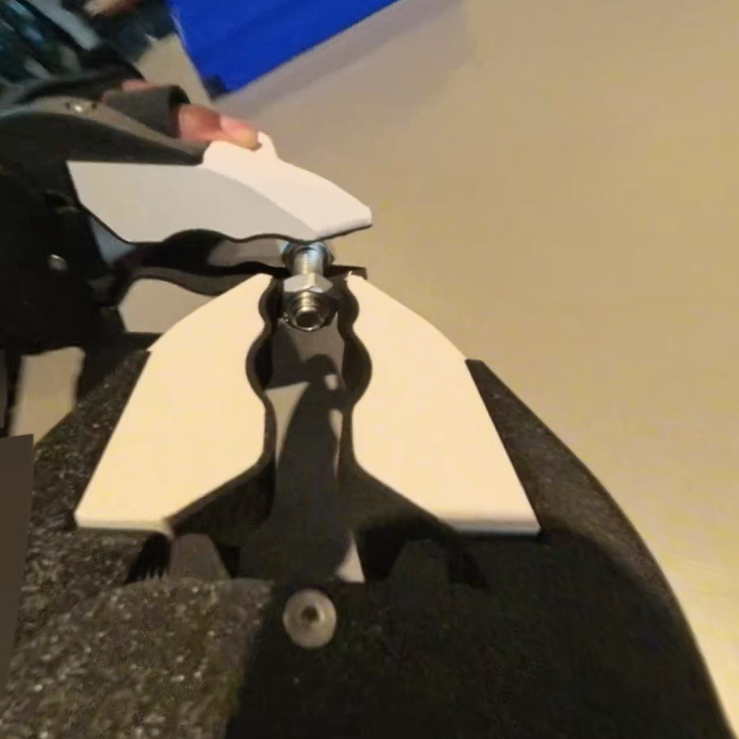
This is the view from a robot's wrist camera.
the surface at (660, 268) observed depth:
19.6 centimetres
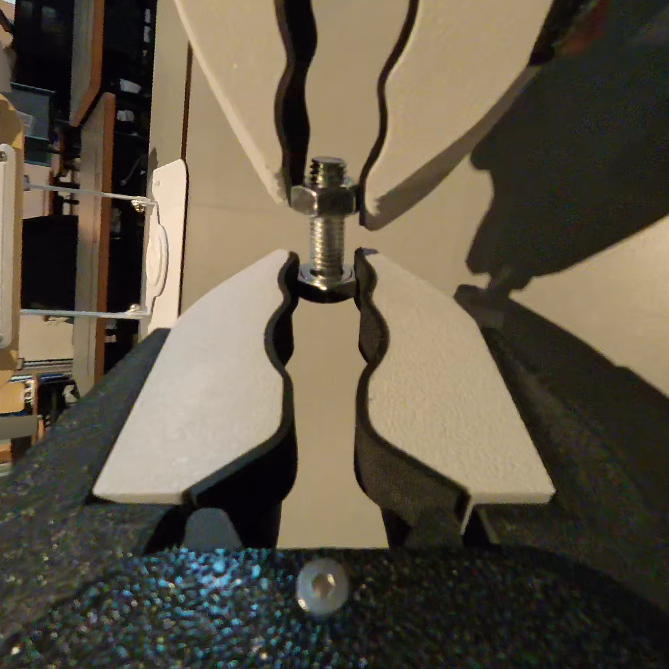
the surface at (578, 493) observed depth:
6.8 centimetres
